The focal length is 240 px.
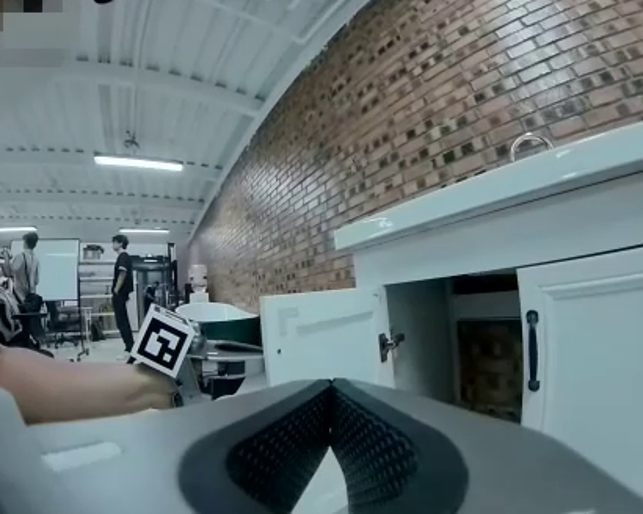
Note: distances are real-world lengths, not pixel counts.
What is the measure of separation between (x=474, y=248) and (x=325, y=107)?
1.535 m

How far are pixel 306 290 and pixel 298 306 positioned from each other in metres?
1.227

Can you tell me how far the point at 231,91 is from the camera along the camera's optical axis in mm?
2338

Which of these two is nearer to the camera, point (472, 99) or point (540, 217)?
point (540, 217)

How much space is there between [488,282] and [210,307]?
9.231 ft

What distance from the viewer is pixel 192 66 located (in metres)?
1.909

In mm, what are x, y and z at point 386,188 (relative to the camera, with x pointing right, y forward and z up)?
(304, 1069, 323)

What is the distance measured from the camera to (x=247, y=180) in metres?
2.661

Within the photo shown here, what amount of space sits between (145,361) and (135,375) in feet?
0.078

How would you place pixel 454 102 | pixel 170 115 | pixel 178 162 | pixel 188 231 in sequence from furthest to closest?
pixel 188 231
pixel 178 162
pixel 170 115
pixel 454 102

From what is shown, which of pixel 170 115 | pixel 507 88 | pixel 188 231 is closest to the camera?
pixel 507 88

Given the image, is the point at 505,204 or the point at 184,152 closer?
the point at 505,204

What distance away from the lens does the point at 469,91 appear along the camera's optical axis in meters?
0.721

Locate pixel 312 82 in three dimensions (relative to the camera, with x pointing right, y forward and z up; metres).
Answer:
(-0.077, 1.615, 1.361)

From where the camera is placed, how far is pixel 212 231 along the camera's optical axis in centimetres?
408.6

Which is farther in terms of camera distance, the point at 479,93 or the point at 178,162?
the point at 178,162

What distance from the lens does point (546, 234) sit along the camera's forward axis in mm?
256

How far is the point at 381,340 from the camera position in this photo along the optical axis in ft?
1.555

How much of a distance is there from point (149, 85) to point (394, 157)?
260.4 centimetres

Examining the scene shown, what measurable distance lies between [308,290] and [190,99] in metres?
2.467

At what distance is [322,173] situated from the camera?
4.897 feet

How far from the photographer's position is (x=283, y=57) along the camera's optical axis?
6.404ft

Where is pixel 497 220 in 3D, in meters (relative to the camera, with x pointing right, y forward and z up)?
(0.273, 0.314, 0.059)
